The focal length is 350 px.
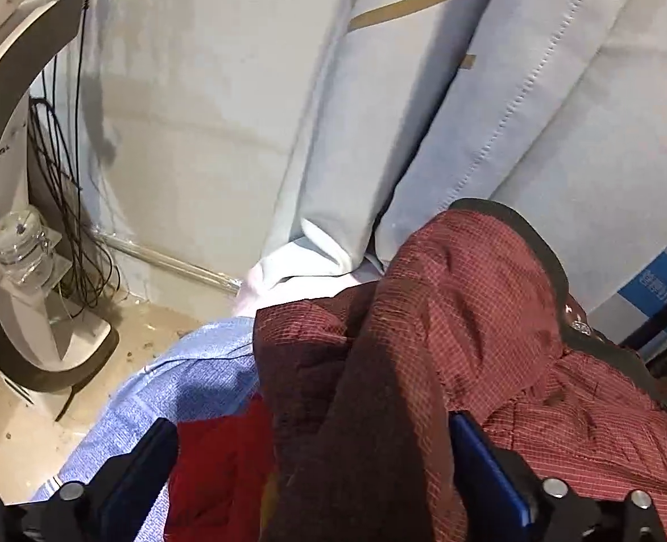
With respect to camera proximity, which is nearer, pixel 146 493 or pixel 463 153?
pixel 146 493

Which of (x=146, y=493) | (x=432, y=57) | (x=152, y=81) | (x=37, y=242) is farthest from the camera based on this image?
(x=152, y=81)

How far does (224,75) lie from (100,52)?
0.280m

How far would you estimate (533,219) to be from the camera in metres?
0.230

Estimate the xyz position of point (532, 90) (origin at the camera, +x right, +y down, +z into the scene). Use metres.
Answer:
(0.118, -0.112, 0.164)

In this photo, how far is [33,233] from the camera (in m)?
0.359

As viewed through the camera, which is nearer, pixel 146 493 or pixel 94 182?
pixel 146 493

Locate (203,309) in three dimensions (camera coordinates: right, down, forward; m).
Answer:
(-0.380, 0.108, 0.977)

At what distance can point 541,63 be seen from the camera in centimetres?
15.0

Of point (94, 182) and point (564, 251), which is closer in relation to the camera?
point (564, 251)

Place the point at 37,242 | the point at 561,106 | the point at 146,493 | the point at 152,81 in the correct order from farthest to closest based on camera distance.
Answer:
the point at 152,81 → the point at 37,242 → the point at 561,106 → the point at 146,493

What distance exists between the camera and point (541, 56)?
0.147 metres

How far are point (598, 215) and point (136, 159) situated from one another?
2.489ft

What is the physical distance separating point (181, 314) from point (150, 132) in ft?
2.051

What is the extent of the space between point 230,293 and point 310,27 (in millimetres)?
677

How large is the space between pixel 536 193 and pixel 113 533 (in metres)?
0.279

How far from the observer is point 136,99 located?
1.709 ft

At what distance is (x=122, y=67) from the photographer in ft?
1.550

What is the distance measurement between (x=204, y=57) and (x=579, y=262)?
554 millimetres

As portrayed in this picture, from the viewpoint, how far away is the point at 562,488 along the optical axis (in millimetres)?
59

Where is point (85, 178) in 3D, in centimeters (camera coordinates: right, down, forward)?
(-59.2, -24.7, 67.5)

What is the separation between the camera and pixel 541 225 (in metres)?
0.229

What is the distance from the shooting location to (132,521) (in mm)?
63
